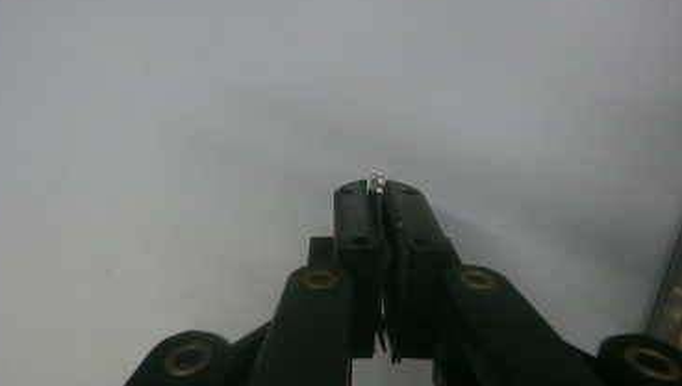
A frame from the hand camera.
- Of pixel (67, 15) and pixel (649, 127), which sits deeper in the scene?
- Pixel (67, 15)
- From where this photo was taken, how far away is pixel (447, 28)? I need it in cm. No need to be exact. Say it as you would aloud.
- Nineteen centimetres
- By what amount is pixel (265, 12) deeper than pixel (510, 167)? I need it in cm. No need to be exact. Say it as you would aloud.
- Five centimetres
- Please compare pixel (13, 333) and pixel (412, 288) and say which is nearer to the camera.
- Pixel (412, 288)
